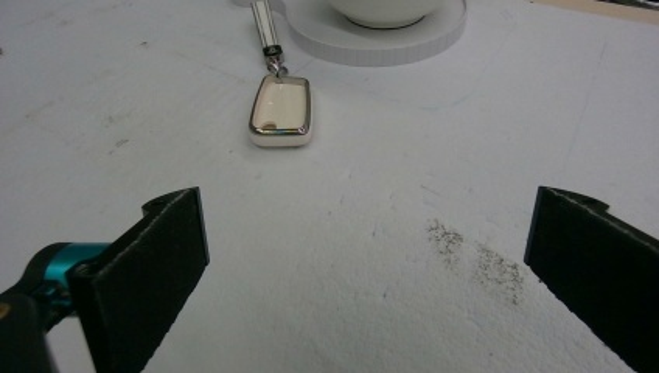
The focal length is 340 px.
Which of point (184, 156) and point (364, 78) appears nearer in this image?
point (184, 156)

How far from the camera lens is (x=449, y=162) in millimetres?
205

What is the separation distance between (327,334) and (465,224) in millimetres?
91

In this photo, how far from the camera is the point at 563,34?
28.7 centimetres

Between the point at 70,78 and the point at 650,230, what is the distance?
42.6 centimetres

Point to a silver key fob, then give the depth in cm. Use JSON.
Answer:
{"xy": [280, 111], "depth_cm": 22.7}

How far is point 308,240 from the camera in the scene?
17.7 centimetres

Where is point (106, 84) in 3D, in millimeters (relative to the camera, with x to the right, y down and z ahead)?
(-188, -87, 284)

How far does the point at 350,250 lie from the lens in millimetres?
172

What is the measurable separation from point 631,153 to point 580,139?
0.027m

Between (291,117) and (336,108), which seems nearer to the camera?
(291,117)

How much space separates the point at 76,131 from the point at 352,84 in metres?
0.207

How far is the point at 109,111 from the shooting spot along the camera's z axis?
0.848 ft

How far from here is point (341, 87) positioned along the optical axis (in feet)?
0.847

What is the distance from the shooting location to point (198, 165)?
215mm

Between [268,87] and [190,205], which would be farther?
[268,87]

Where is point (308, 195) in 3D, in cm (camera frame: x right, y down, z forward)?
(-1.1, 0.4, 19.6)

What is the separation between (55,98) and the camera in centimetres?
27.7
